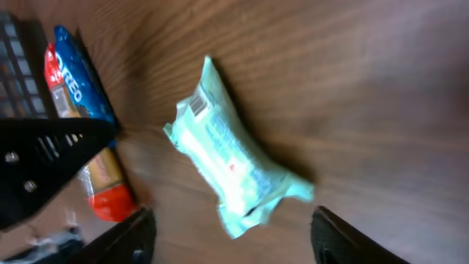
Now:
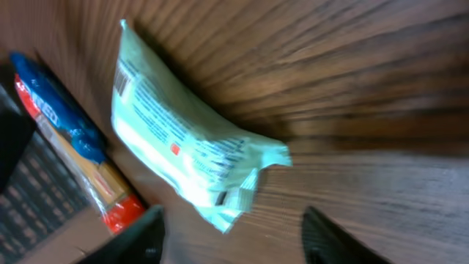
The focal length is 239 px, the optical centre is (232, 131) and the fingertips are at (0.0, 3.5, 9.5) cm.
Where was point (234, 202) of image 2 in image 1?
[257, 215]
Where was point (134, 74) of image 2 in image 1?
[213, 104]
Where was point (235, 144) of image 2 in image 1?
[280, 177]
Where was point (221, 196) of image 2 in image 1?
[250, 210]
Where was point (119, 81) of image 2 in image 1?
[198, 104]
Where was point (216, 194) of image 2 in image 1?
[249, 208]
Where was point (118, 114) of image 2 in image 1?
[186, 127]
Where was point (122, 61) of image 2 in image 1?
[204, 90]
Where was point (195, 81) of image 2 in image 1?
[249, 120]
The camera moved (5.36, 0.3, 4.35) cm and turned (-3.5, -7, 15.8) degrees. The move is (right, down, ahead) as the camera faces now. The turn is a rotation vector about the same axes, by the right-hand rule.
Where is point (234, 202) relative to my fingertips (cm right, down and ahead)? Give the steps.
Same point in image 1: (257, 215)
Lens distortion: small
Without the rotation = (257, 215) rotated by (3.5, 7, -15.8) degrees = (306, 187)
Disparity in x = 306 - 234 = 72 px
Pixels from centre = 306 - 232 = 74 px
Depth = (focal length × move right - pixels from centre × move ahead) / disparity = (239 × 5.36 - 74 × 4.35) / 72 = (1281.04 - 321.9) / 72 = 959.14 / 72 = 13.3 cm
Right of the camera = (x - centre x) × depth / focal length = (234 - 232) × 13.3 / 239 = 0.1 cm
Down from the camera = (y - centre y) × depth / focal length = (202 - 131) × 13.3 / 239 = 4.0 cm
Offset = (right, down, depth) - fingertips = (0.1, 4.0, 13.3) - (0.0, 3.5, 9.5) = (0.1, 0.5, 3.8) cm
Between the fingers? no
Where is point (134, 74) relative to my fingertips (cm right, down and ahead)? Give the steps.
Same point in image 1: (213, 104)
Lens distortion: small
Without the rotation = (213, 104) rotated by (3.5, 7, -15.8) degrees = (233, 92)
Disparity in x = 233 - 134 = 99 px
Pixels from centre = 233 - 232 = 1 px
Depth = (focal length × move right - pixels from centre × move ahead) / disparity = (239 × 5.36 - 1 × 4.35) / 99 = (1281.04 - 4.35) / 99 = 1276.69 / 99 = 12.9 cm
Right of the camera = (x - centre x) × depth / focal length = (134 - 232) × 12.9 / 239 = -5.3 cm
Down from the camera = (y - centre y) × depth / focal length = (74 - 131) × 12.9 / 239 = -3.1 cm
Offset = (right, down, depth) - fingertips = (-5.3, -3.1, 12.9) - (0.0, 3.5, 9.5) = (-5.3, -6.6, 3.4) cm
Between the fingers? no
